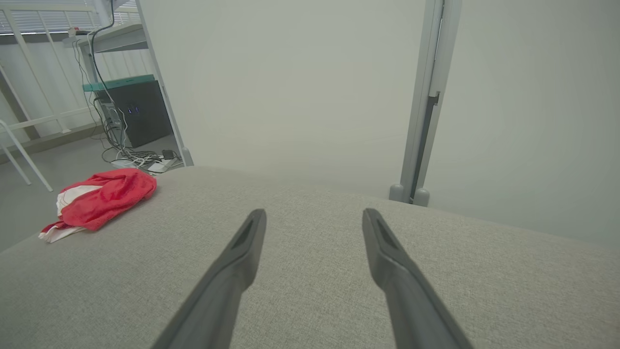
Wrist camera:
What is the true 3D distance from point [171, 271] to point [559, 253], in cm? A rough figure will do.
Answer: 49 cm
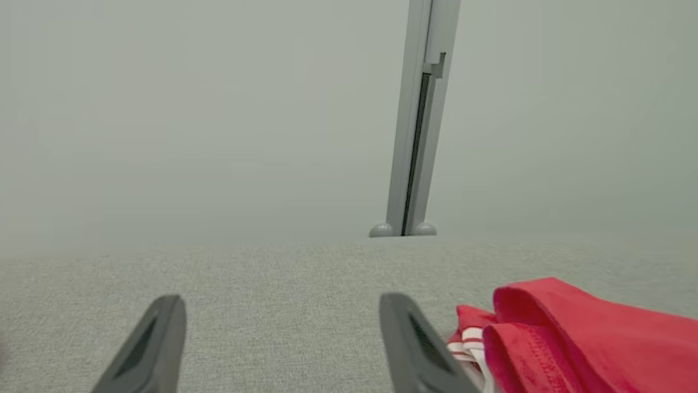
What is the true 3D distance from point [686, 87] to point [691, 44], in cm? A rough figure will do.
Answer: 6 cm
